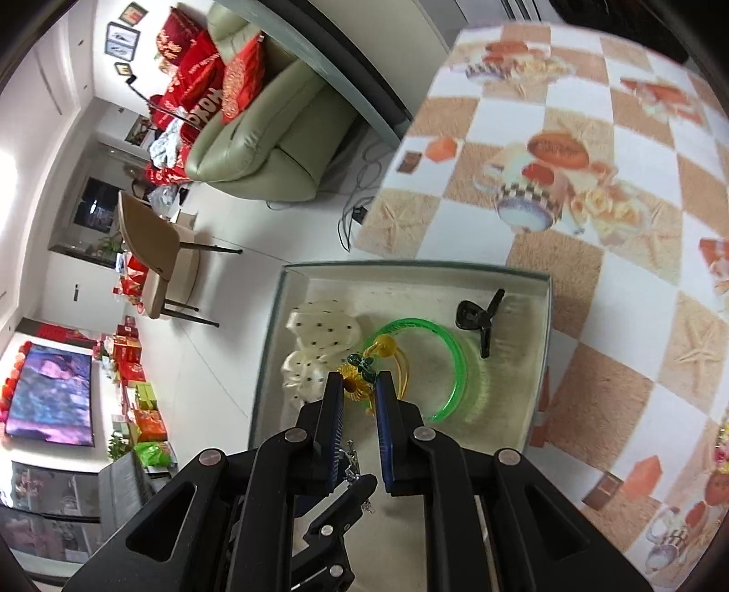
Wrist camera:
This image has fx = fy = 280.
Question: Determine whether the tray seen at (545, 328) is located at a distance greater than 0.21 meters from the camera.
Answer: no

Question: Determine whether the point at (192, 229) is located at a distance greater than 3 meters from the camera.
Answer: no

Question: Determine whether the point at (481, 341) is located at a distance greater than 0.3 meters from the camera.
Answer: no

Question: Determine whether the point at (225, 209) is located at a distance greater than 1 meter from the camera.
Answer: yes

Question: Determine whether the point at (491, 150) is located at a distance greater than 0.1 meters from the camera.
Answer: yes

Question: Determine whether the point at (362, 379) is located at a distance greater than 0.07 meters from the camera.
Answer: yes

